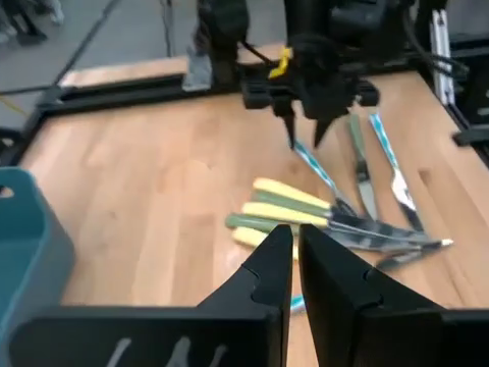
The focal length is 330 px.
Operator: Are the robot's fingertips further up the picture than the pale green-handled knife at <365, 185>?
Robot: no
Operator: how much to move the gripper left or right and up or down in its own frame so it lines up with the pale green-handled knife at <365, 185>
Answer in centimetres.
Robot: right by 12.3 cm, down by 9.3 cm
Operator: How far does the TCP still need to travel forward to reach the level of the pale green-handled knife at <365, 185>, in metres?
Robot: 0.320 m
